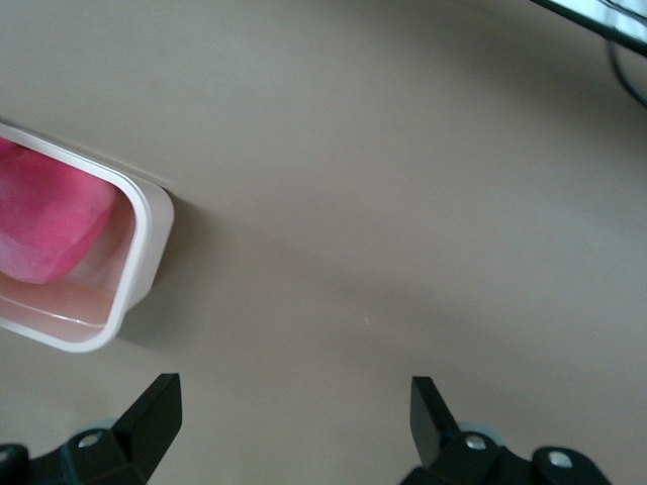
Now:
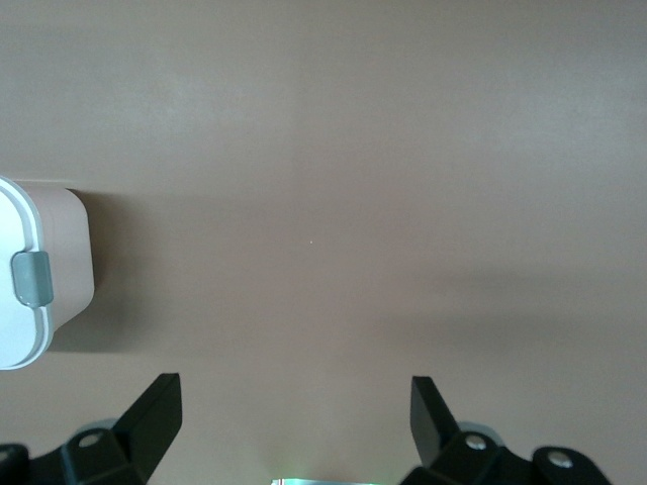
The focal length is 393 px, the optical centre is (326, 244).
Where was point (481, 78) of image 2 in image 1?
[575, 236]
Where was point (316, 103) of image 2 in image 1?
[425, 201]
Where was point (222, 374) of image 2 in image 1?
[237, 402]
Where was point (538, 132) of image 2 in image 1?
[603, 300]
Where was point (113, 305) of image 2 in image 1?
[161, 305]
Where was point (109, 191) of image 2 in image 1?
[202, 203]
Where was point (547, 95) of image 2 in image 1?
[624, 272]
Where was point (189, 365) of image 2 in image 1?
[210, 383]
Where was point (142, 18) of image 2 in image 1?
[300, 64]
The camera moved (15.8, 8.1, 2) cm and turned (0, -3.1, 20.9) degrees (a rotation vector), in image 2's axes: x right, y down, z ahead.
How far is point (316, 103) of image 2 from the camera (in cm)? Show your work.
In image 1: (425, 201)
Lens distortion: small
Without the rotation = (425, 201) rotated by (0, 3.1, -20.9) degrees = (425, 164)
Disparity in x = 425 − 316 = 109 px
Pixels from centre = 425 − 326 = 99 px
Depth = (focal length × move right − pixels from centre × move ahead) / disparity = (393 × 15.8 − 99 × 2) / 109 = (6209.4 − 198) / 109 = 6011.4 / 109 = 55.2 cm
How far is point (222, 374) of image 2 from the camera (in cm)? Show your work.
In image 1: (237, 402)
Lens distortion: small
Without the rotation = (237, 402) rotated by (0, 3.1, -20.9) degrees = (320, 418)
Disparity in x = 320 − 222 = 98 px
Pixels from centre = 320 − 326 = -6 px
Depth = (focal length × move right − pixels from centre × move ahead) / disparity = (393 × 15.8 − (-6) × 2) / 98 = (6209.4 − (-12)) / 98 = 6221.4 / 98 = 63.5 cm
